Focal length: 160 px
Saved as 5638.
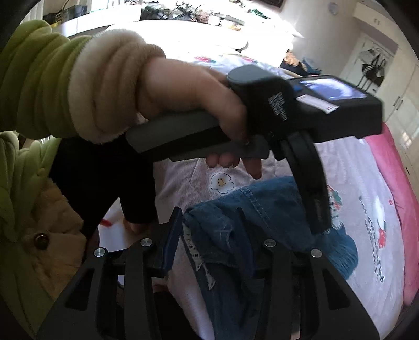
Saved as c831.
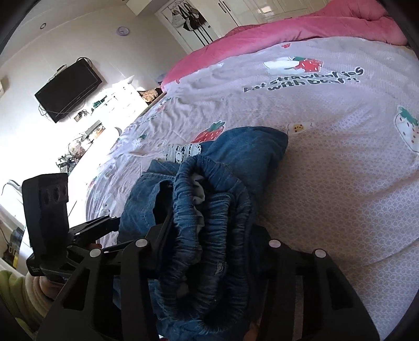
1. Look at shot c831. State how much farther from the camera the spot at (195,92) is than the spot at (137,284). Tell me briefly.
44.0 cm behind.
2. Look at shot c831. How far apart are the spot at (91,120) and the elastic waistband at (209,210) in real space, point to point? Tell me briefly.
About 185.6 cm apart.
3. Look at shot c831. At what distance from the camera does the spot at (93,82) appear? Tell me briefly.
Roughly 133.2 cm from the viewpoint.
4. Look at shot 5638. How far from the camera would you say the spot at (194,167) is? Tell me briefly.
About 22.1 cm from the camera.
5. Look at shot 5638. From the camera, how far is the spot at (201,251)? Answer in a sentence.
It's 14.7 cm away.
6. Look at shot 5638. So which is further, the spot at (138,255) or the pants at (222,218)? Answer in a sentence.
The pants at (222,218) are the farther one.
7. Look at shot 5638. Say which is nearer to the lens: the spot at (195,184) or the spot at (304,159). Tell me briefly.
the spot at (304,159)
